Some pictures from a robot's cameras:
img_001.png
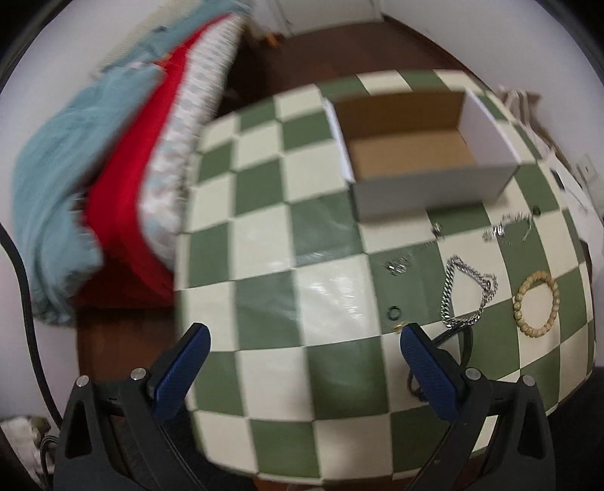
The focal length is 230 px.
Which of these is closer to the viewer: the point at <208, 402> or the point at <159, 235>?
point at <208, 402>
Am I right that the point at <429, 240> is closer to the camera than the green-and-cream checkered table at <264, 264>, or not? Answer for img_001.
yes
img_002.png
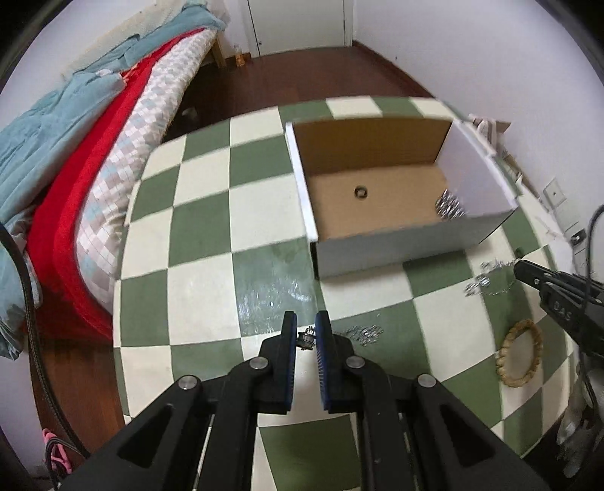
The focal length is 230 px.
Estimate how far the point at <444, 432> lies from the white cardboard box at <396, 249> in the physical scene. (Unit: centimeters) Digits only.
14.1
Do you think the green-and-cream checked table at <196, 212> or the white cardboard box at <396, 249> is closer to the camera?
white cardboard box
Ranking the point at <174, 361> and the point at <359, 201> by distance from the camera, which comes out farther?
point at <359, 201>
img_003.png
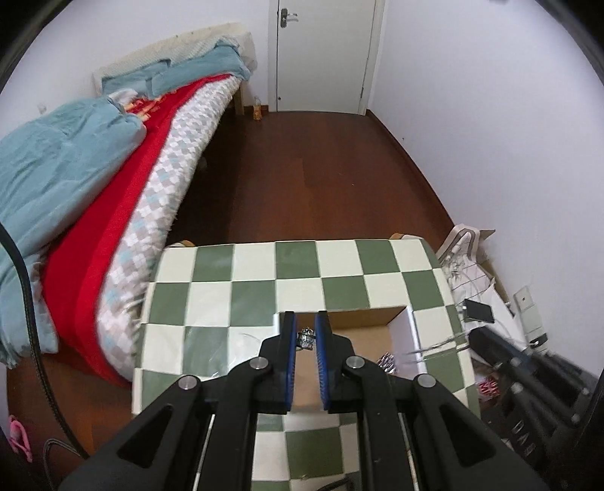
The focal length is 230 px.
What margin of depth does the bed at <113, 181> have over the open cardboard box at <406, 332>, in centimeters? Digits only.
17.1
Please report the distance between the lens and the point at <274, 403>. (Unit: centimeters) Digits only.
6.0
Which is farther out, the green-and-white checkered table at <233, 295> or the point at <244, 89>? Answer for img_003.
point at <244, 89>
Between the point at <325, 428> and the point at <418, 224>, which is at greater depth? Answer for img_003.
point at <418, 224>
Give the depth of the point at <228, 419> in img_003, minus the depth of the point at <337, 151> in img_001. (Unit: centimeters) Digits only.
-22.4
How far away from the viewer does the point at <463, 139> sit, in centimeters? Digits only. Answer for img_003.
83.9
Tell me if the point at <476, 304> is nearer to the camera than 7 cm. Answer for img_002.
no
